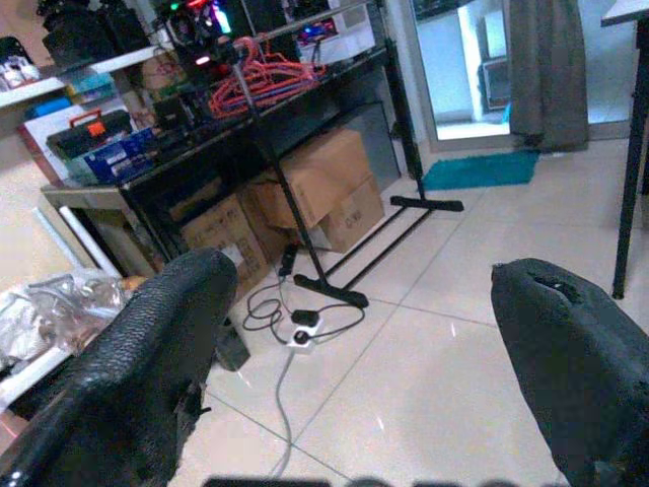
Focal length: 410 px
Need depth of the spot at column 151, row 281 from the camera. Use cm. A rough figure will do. 8
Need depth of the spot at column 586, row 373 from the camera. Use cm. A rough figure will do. 7
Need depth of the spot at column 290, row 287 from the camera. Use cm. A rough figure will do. 158
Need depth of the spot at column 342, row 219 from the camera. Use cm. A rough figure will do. 161
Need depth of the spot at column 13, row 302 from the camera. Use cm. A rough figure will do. 125
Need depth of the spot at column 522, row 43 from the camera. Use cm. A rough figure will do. 157
